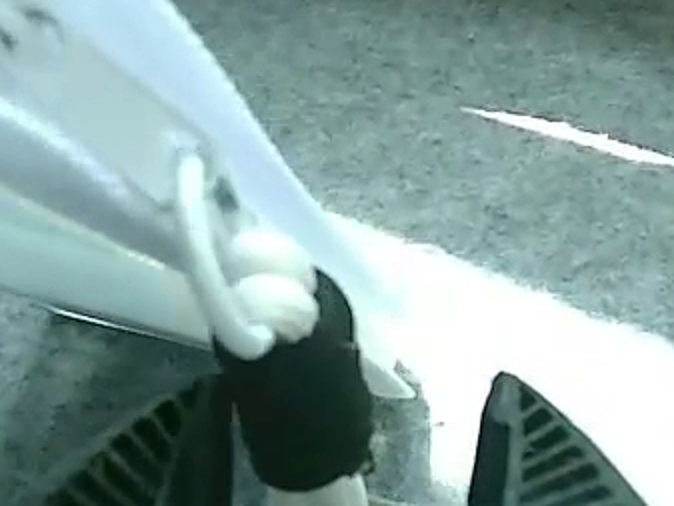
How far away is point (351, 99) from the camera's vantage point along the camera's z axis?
0.344 metres

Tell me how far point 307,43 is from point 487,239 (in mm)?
130

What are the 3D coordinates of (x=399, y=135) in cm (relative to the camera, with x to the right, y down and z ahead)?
(2.2, -4.3, 32.7)

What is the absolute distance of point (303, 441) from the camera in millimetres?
127

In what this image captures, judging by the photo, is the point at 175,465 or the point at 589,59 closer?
the point at 175,465

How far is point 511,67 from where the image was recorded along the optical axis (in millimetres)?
347

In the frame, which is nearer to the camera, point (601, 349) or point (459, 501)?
point (459, 501)

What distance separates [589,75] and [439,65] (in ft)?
0.183

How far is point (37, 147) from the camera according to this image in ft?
0.288

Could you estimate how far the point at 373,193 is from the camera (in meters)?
0.309

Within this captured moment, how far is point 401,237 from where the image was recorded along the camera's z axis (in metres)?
0.294

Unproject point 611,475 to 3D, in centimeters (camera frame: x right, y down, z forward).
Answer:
(3.2, 2.6, 10.8)

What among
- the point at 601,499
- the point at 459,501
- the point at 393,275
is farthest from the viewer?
the point at 393,275

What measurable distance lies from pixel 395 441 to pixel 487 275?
2.51 inches

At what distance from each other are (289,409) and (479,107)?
231 mm

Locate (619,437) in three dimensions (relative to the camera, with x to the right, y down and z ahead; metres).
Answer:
(0.073, 0.048, 0.241)

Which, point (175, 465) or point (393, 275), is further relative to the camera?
point (393, 275)

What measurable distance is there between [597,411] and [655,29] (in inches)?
6.92

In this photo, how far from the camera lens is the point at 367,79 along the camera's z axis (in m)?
0.351

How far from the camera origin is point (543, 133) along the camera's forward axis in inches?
12.62

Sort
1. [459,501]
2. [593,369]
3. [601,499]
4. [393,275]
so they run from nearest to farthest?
1. [601,499]
2. [459,501]
3. [593,369]
4. [393,275]

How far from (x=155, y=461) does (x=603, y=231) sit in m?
0.210

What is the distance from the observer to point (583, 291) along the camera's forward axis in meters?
0.273
